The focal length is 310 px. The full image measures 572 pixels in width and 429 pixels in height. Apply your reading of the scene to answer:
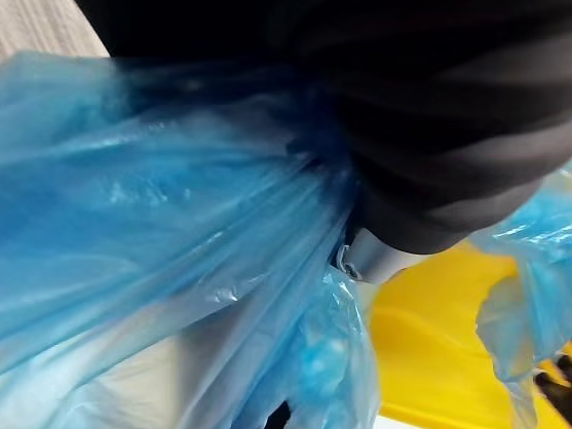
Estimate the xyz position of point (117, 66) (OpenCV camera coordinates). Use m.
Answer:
(-0.046, -0.041, 0.090)

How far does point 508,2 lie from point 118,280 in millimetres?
100

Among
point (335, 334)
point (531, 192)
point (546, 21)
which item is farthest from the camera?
point (335, 334)

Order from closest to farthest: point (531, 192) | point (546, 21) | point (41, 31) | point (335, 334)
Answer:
point (546, 21), point (531, 192), point (335, 334), point (41, 31)

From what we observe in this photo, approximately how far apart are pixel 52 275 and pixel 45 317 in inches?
0.47

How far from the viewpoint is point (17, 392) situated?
0.09 m

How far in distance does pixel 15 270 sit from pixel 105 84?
0.06 meters

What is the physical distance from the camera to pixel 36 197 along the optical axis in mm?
86

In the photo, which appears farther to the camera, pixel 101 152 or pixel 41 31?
pixel 41 31

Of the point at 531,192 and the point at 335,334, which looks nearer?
the point at 531,192

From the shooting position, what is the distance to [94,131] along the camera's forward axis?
0.09 meters

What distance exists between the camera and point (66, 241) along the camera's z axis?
0.09 m

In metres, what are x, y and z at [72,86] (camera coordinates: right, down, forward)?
(-0.058, -0.035, 0.091)

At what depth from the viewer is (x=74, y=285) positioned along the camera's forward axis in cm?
8.6

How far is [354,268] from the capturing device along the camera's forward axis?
100 millimetres

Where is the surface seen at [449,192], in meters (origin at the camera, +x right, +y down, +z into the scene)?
(0.034, -0.005, 0.063)

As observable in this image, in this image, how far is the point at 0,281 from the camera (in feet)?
0.28

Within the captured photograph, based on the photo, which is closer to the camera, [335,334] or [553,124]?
[553,124]

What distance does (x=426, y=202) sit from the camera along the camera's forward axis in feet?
0.22

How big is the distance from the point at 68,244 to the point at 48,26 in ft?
1.88

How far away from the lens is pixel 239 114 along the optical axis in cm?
8.5

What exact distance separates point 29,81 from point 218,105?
0.05 metres
